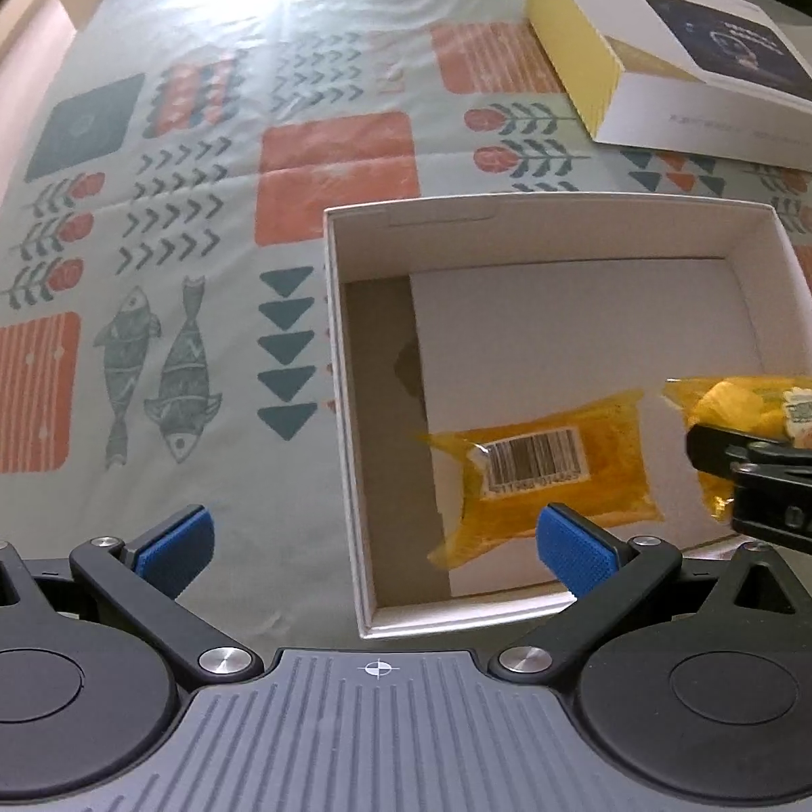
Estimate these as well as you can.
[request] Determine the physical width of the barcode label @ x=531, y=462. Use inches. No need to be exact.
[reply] 1 inch
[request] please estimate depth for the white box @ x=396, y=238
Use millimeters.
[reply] 235 millimeters
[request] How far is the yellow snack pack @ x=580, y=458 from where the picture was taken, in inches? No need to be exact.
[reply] 8 inches
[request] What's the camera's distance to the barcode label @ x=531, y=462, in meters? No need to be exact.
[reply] 0.20 meters
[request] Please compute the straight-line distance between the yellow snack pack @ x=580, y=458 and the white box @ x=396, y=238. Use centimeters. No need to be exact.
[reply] 13 centimeters
